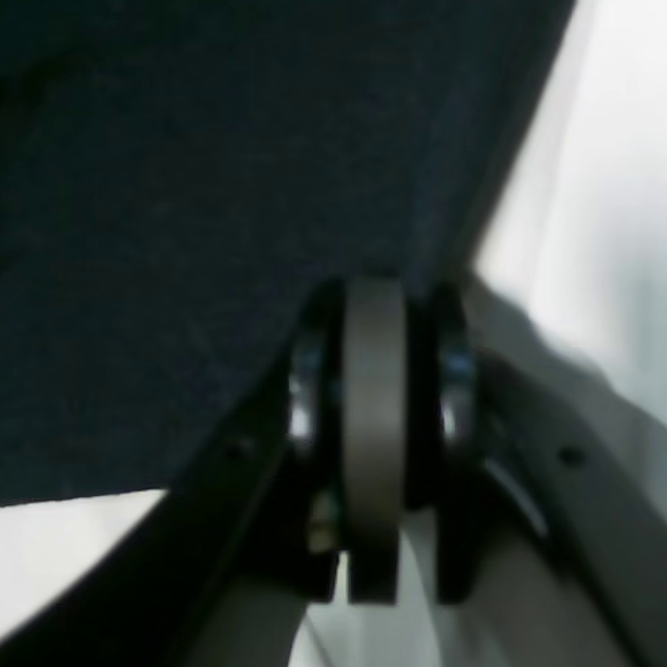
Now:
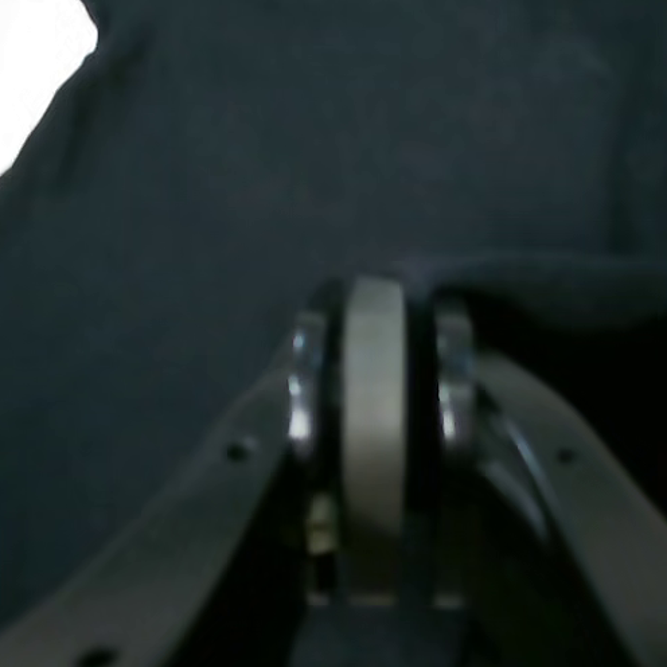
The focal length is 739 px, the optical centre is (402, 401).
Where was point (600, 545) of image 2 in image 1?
on the gripper
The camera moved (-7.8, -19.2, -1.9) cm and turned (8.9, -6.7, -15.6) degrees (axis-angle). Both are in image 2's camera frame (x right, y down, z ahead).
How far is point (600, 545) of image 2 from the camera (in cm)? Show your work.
Same point in image 1: it moves with the camera, so can't triangulate
Depth ≈ 6.8 cm
